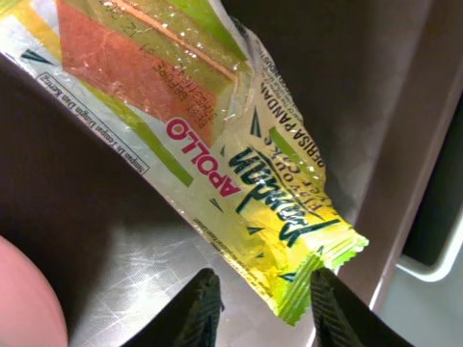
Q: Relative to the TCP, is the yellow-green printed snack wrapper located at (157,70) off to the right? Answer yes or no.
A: No.
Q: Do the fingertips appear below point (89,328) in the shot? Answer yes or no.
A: No.
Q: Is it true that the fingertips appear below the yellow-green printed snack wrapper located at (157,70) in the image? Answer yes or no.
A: Yes.
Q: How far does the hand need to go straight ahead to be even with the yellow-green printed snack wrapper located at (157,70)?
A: 0.022 m.
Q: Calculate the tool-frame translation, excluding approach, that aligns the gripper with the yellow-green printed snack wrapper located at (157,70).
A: Left 0.029 m, up 0.059 m.
